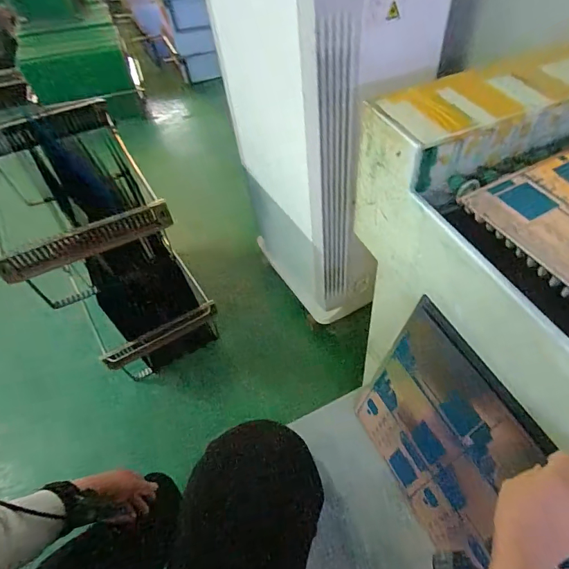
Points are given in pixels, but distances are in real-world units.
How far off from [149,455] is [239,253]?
102.7 cm

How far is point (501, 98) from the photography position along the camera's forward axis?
0.574m

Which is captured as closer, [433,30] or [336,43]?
[336,43]

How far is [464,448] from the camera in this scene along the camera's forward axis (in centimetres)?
56.4

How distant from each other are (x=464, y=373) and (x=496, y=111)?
399mm

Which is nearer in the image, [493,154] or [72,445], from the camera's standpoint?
[493,154]

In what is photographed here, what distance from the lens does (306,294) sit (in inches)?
69.59

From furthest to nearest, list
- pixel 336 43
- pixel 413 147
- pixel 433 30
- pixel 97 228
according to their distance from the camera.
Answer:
pixel 433 30 > pixel 97 228 > pixel 336 43 > pixel 413 147

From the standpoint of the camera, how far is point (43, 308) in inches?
81.65

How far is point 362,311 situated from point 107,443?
4.183 feet

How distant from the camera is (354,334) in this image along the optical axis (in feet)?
5.475

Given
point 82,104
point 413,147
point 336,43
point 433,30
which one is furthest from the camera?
point 82,104

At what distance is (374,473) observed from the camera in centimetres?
84.2

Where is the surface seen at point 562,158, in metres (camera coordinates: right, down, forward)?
(0.448, -0.200, 0.589)

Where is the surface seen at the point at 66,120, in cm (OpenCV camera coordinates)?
(-72.2, -54.6, 148.5)

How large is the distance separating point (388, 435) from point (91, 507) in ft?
1.712

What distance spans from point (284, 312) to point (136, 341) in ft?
2.355

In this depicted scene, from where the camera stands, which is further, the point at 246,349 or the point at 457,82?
the point at 246,349

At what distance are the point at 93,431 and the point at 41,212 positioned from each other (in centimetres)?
94.5

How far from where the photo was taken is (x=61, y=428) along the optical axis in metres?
1.805

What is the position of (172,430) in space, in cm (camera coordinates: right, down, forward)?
(-50.4, 68.1, 180.4)

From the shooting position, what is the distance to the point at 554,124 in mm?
639

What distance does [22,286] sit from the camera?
2114 millimetres
